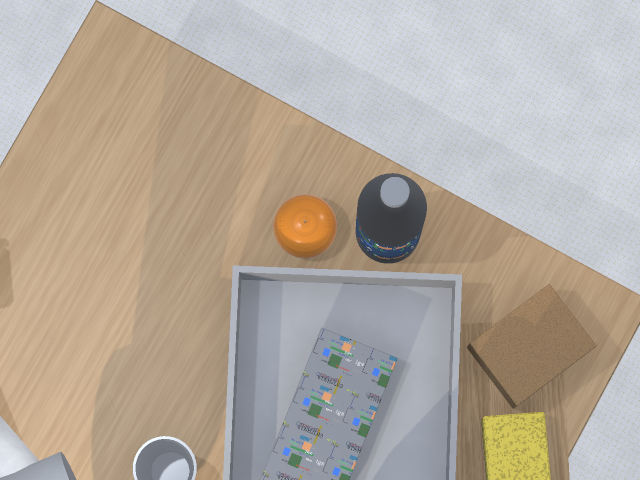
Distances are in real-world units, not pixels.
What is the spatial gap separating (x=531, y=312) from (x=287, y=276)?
0.921ft

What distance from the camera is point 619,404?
3.356 metres

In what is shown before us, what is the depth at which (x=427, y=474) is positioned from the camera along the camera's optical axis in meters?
2.654

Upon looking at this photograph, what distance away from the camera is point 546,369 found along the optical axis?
261.4 centimetres

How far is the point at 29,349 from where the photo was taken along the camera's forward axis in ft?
8.790

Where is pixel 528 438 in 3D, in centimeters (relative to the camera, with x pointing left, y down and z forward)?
(-23.7, 22.6, 262.7)

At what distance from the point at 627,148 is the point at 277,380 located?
94.1 cm

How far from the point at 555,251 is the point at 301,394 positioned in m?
0.343

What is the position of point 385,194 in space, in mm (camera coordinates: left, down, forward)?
(-68, -47, 2397)

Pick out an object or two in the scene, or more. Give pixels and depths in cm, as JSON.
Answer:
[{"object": "box", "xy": [531, 346], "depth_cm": 261.8}]

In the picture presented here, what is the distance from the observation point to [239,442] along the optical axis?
8.729 ft

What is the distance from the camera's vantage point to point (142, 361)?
8.782 ft

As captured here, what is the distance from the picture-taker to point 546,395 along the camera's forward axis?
266.8cm

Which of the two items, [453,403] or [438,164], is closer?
[453,403]

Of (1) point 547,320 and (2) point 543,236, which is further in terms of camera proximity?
(2) point 543,236

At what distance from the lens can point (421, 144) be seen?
11.185ft

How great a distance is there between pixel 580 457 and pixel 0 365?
1018 mm
